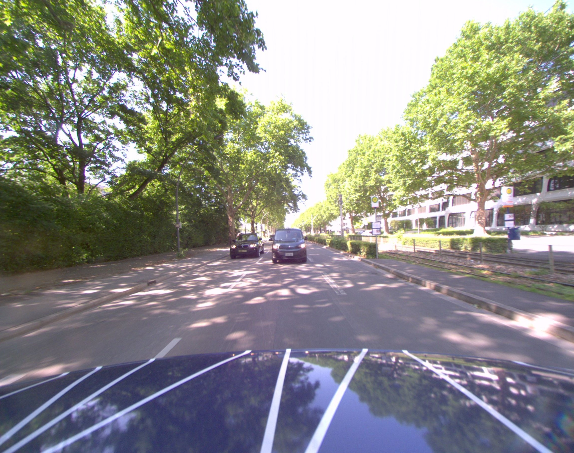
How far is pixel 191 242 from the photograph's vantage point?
2525 cm

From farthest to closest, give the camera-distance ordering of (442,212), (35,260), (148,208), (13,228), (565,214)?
(442,212) > (565,214) > (148,208) > (35,260) > (13,228)

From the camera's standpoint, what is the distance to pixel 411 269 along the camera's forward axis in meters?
8.78

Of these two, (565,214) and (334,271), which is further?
(565,214)

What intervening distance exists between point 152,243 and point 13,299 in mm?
12210

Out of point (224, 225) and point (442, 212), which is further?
point (442, 212)

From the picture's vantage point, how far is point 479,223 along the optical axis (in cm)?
2742

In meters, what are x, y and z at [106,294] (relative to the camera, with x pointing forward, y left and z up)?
(6.54, 5.22, -1.99)

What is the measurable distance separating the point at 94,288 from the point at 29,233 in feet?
15.2

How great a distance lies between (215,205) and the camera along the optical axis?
32.0 meters

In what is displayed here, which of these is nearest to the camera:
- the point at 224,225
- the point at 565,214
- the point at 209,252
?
the point at 209,252

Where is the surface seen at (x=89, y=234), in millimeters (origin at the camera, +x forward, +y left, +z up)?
(12639, 10909, -478)

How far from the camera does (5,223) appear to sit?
8.57m

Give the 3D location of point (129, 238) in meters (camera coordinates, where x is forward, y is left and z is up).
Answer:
(15.37, 10.65, -0.83)

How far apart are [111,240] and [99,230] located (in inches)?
32.6

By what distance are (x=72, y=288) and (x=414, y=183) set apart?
3466 cm

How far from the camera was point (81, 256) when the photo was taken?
11523mm

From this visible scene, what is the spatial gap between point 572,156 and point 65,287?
109ft

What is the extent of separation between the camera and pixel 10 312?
4985mm

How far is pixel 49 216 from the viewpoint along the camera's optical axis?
988 centimetres

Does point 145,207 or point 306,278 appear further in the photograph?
point 145,207

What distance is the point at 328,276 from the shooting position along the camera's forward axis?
8.31 metres

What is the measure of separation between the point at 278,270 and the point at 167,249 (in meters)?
14.8
